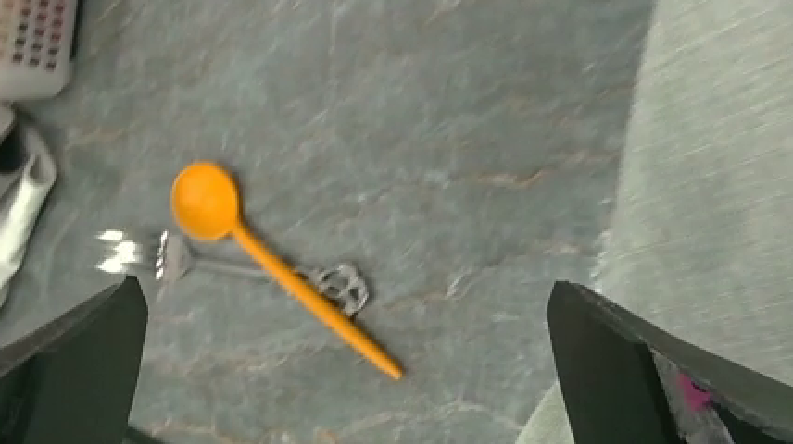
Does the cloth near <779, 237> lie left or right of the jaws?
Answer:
right
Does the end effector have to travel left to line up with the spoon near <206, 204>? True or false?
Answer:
true
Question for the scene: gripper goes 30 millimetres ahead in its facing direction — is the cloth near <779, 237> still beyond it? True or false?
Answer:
true
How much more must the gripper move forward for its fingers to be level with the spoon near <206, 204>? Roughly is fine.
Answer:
18 centimetres
